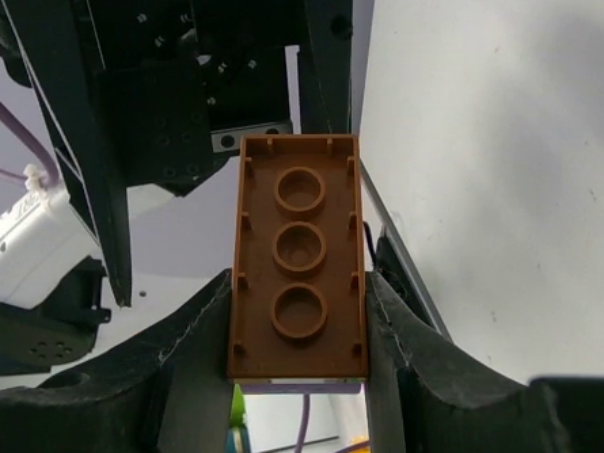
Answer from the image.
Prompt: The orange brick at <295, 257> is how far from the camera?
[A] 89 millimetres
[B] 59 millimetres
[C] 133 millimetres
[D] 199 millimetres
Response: C

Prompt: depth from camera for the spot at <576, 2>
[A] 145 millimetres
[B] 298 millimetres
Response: B

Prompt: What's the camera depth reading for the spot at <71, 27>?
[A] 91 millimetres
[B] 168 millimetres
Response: B

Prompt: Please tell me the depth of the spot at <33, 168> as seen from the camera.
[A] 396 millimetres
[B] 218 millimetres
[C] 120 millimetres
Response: A

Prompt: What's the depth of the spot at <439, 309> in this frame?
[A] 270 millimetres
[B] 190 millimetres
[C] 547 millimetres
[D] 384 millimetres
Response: C

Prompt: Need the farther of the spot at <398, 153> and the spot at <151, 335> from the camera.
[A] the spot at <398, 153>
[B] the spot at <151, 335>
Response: A

